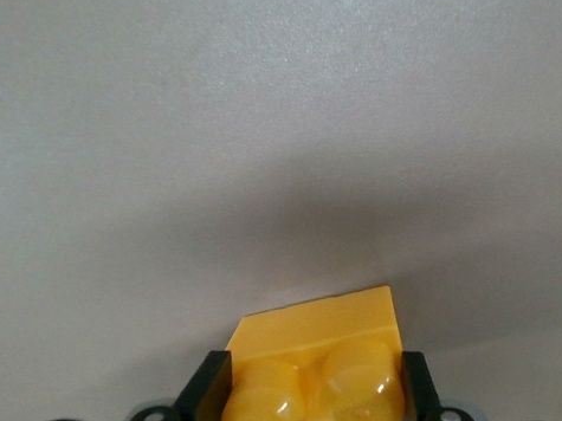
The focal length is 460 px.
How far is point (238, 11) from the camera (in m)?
0.16
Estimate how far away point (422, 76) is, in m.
0.17
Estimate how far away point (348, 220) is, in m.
0.18
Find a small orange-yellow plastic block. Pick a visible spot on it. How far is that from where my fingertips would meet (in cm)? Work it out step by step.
Where the fingertips would meet: at (315, 373), depth ≈ 16.4 cm
Small orange-yellow plastic block: at (318, 361), depth ≈ 14.9 cm
Forward = object depth - fingertip depth = 14.9 - 16.4 = -1.5 cm
Right of the fingertips ≈ 0.2 cm
Down from the fingertips ≈ -1.0 cm
Total distance = sqrt(forward^2 + right^2 + down^2) = sqrt((-1.5)^2 + 0.2^2 + (-1.0)^2) = 1.8 cm
